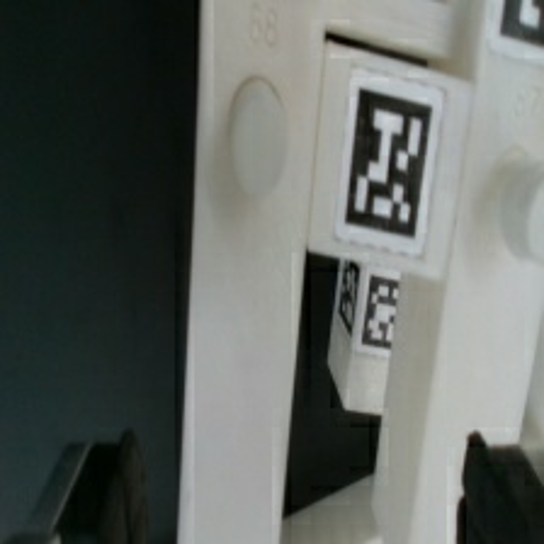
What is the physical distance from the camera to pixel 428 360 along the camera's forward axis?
0.384 feet

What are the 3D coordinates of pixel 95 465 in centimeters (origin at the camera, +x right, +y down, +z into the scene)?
(-3.5, 2.2, 7.6)

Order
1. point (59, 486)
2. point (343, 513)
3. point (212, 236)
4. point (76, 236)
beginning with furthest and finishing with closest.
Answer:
point (343, 513) → point (76, 236) → point (212, 236) → point (59, 486)

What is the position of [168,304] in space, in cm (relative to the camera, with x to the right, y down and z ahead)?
(-5.8, 1.1, 20.8)

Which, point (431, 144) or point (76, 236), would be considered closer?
point (431, 144)

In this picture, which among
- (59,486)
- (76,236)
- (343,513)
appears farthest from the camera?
(343,513)

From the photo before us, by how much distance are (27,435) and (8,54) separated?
0.115m

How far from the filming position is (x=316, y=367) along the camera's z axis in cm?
22.1

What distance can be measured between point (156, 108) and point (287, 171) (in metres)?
0.115

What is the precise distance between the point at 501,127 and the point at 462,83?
1.3 centimetres

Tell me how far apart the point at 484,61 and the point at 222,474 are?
0.318ft

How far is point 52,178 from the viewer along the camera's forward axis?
0.193 meters

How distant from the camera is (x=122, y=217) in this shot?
19.9 centimetres

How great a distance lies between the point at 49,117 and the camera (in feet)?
0.618

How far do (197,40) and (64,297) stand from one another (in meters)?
0.104

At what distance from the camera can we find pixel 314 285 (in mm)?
213

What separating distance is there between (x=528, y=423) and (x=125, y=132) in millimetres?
235

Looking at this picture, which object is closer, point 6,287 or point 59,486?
point 59,486

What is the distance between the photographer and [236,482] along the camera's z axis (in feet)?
0.377

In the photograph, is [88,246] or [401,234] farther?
[88,246]

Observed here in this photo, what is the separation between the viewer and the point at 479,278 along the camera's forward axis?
10.9 centimetres

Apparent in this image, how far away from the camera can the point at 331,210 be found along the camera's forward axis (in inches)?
4.09

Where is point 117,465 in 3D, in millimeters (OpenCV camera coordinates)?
(-31, 22, 76)
